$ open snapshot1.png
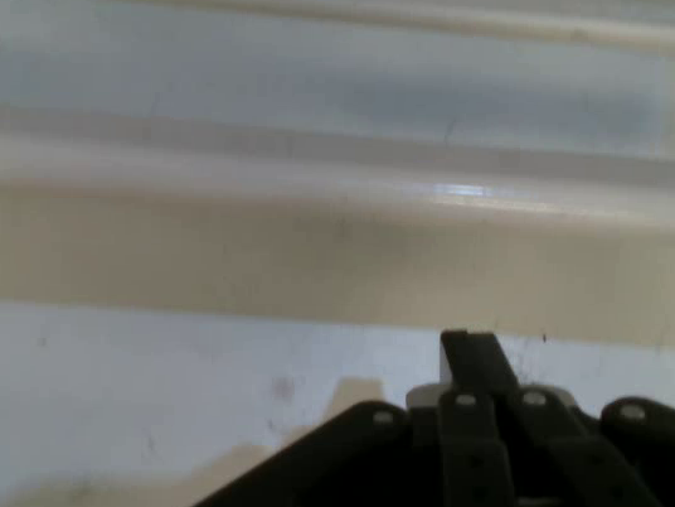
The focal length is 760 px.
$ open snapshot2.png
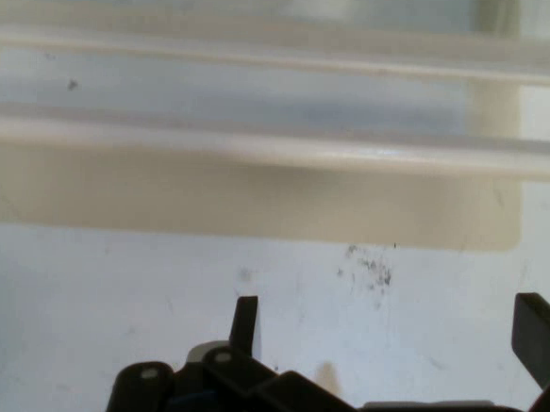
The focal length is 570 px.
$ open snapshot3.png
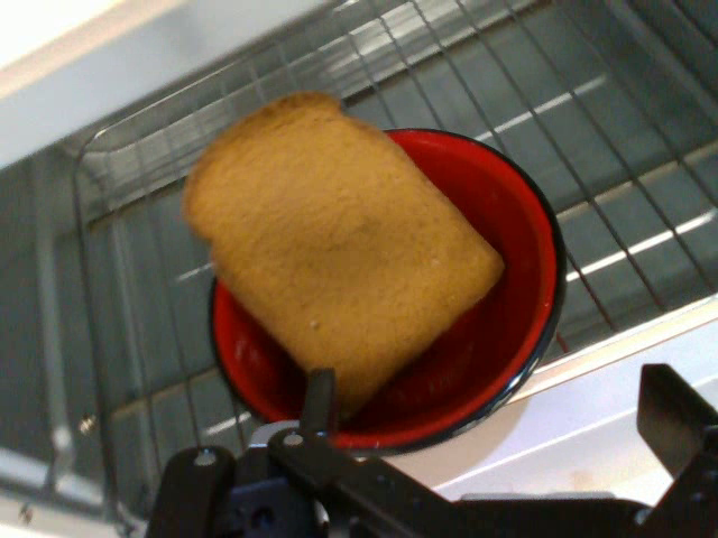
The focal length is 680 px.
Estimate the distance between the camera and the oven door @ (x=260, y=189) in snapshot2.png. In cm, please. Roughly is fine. 38
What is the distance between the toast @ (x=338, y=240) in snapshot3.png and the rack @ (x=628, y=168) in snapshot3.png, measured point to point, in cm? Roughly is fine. 17
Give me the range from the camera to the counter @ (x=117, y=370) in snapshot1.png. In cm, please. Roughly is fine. 28
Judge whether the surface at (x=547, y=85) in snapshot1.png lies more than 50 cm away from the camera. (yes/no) No.
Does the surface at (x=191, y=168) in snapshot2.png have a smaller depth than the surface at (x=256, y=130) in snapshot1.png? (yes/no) No.
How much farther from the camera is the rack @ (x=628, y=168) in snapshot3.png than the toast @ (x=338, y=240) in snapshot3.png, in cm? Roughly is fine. 6
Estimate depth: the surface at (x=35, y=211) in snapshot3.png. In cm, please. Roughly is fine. 40
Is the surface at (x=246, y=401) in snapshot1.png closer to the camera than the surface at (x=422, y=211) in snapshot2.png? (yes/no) Yes.
